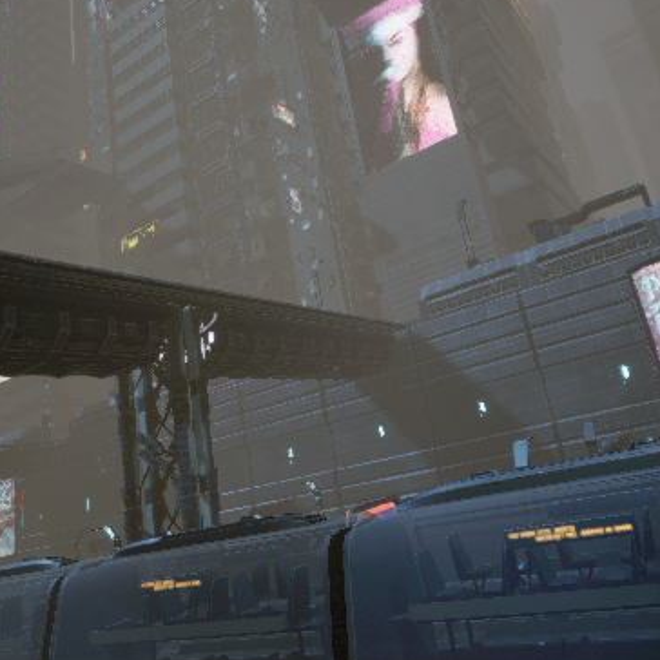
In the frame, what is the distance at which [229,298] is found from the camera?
20324mm

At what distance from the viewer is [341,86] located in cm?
4755

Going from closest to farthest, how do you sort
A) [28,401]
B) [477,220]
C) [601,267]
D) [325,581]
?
[325,581] → [601,267] → [477,220] → [28,401]

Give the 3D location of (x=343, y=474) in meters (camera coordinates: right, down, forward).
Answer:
(0.92, 7.34, 31.17)

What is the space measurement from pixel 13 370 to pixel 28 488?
3559cm

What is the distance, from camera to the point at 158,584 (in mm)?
12974

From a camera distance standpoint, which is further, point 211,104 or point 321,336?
point 211,104

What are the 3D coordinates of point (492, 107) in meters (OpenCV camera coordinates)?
(12.69, -17.36, 42.50)

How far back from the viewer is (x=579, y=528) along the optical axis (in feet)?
26.3

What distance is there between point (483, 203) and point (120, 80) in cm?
4614

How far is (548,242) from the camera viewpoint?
26.4m

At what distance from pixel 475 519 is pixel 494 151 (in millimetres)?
27782

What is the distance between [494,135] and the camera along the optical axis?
42.2m

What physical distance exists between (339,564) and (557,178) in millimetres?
46016

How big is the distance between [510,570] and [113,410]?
38995mm

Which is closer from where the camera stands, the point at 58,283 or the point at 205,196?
the point at 58,283

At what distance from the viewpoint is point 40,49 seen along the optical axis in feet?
260

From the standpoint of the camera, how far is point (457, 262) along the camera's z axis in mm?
40111

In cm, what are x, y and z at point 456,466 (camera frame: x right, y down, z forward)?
(606, 632, 2741)

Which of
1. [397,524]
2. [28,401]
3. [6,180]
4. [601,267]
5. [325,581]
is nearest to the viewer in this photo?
[325,581]

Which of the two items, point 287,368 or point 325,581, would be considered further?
point 287,368

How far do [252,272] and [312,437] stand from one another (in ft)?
75.1

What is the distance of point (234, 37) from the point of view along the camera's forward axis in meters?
59.0
